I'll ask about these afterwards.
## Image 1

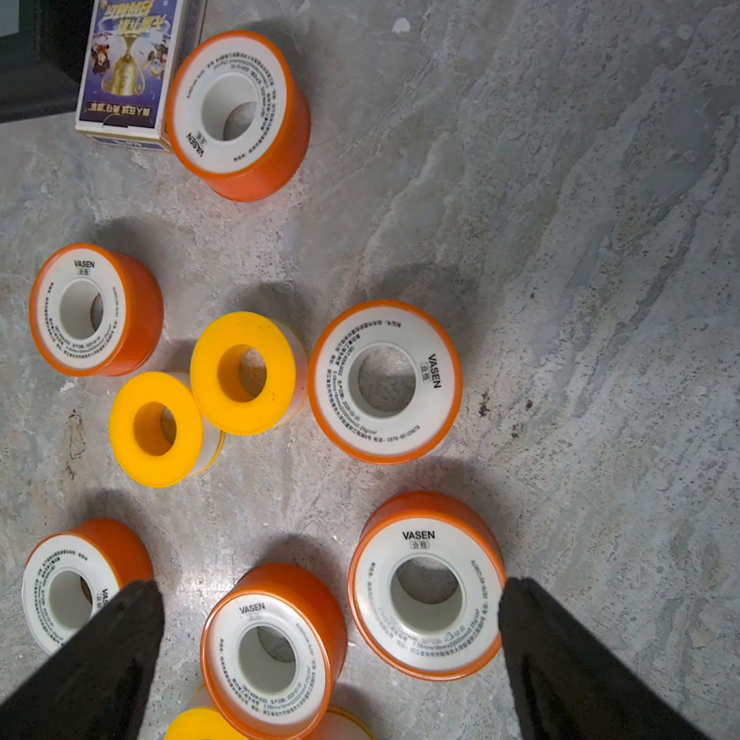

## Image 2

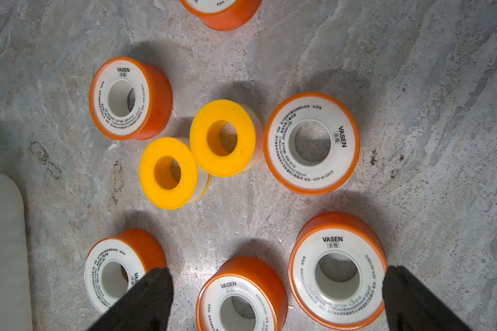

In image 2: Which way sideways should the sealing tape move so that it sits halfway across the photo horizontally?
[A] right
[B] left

A

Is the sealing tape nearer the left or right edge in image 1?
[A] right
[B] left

B

